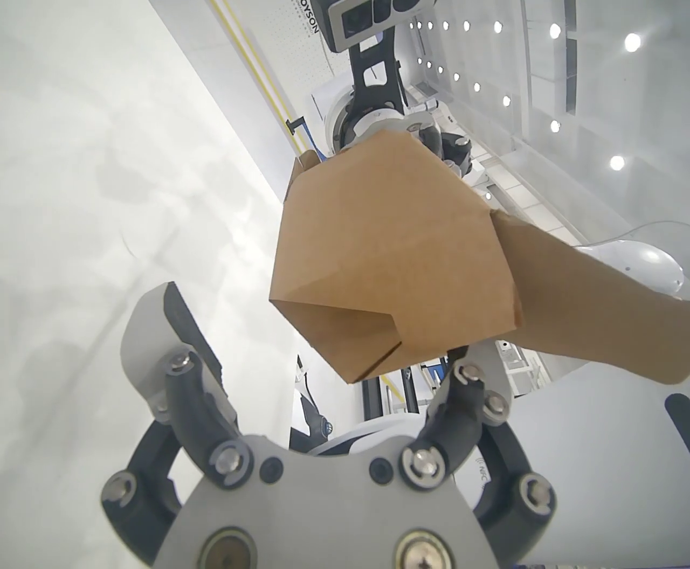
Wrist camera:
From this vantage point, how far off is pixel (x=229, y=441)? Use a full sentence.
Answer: The camera sees pixel (x=229, y=441) at a depth of 0.06m.
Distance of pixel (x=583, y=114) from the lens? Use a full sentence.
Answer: Pixel (x=583, y=114) has a depth from the camera of 3.26m.
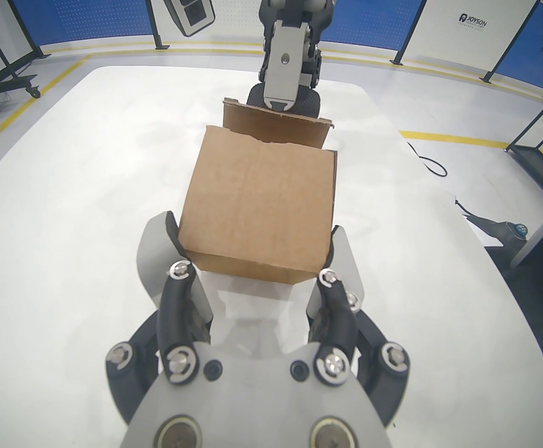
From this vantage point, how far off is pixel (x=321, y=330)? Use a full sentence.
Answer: The camera sees pixel (x=321, y=330) at a depth of 0.08m.
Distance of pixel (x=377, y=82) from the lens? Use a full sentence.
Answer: Pixel (x=377, y=82) has a depth from the camera of 2.05m.
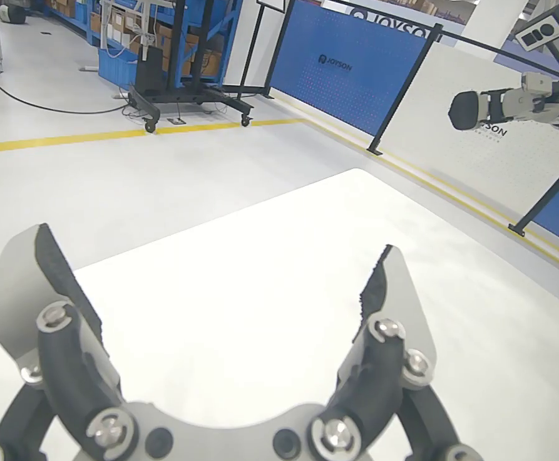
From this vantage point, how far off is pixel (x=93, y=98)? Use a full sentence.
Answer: The camera sees pixel (x=93, y=98) at a depth of 2.13m.
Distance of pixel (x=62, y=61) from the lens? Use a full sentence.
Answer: Pixel (x=62, y=61) has a depth from the camera of 2.58m.
